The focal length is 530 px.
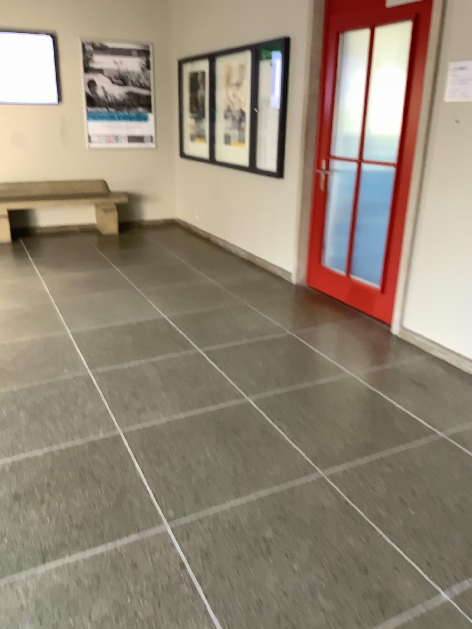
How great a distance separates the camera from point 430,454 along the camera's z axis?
7.80 feet

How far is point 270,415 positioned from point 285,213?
2.49 meters

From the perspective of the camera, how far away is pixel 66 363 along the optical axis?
10.5ft

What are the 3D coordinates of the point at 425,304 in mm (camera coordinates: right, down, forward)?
(1210, -51, 3400)

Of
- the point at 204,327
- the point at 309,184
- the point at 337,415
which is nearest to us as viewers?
the point at 337,415

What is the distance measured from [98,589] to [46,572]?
0.20m

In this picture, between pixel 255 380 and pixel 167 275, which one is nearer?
pixel 255 380

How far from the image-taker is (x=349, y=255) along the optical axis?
4121 mm

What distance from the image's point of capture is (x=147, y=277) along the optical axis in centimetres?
482

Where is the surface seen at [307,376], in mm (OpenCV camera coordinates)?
(411, 370, 3092)

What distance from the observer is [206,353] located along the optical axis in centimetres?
335

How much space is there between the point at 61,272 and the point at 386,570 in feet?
13.2

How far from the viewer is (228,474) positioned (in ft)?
7.32

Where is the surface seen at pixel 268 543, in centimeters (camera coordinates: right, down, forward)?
(11, 82, 188)

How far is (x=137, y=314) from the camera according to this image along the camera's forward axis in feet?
13.0

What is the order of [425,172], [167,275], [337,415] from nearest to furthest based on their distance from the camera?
1. [337,415]
2. [425,172]
3. [167,275]

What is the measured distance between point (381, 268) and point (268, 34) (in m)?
2.36

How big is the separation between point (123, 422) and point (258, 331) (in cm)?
138

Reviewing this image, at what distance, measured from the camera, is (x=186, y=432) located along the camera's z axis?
2518 millimetres

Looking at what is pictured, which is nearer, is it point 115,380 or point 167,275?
point 115,380

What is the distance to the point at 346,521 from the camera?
1.98 metres

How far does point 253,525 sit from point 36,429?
1.18m

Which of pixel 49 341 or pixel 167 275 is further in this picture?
pixel 167 275
